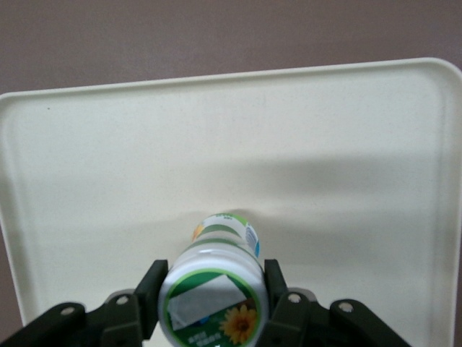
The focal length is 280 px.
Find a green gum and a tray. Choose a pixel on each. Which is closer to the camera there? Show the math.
Green gum: pixel (214, 278), depth ≈ 12.4 cm
Tray: pixel (347, 144), depth ≈ 22.4 cm
Comparison: 12.4 < 22.4
Answer: green gum
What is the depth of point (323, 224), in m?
0.236
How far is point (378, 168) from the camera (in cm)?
22.5
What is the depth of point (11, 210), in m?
0.247
